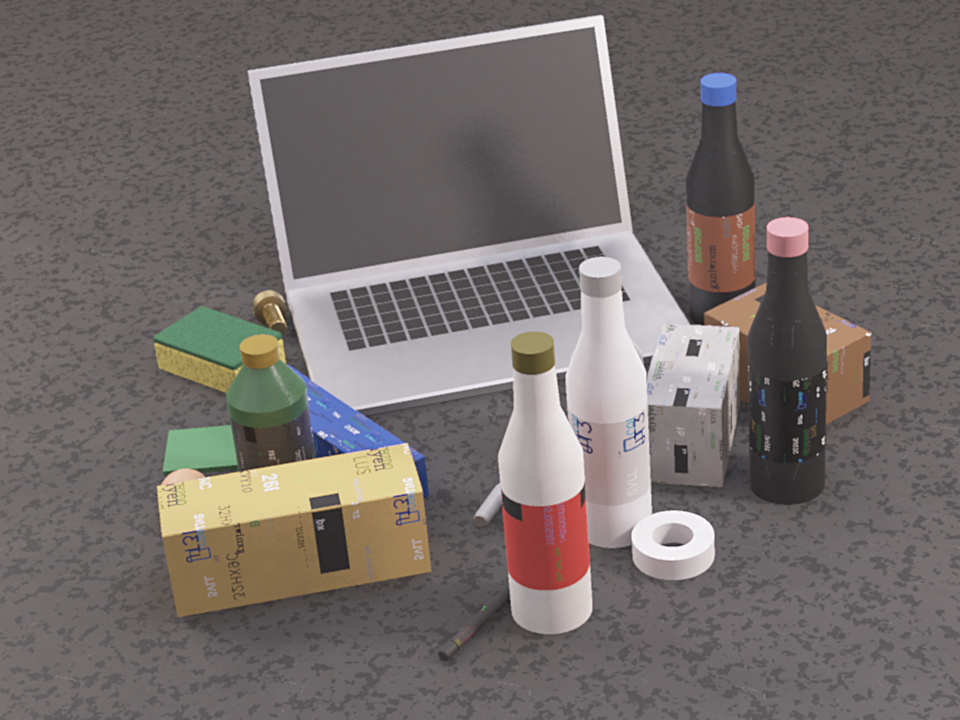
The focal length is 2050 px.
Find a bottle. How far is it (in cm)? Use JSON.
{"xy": [787, 376], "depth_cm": 154.9}
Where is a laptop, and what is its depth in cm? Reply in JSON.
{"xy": [449, 209], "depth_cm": 196.0}
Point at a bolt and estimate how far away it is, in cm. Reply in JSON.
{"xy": [270, 310], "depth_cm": 189.4}
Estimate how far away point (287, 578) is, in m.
1.549
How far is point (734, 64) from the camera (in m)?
2.346
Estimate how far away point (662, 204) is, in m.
2.064
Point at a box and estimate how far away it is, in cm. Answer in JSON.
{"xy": [692, 404], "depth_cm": 160.5}
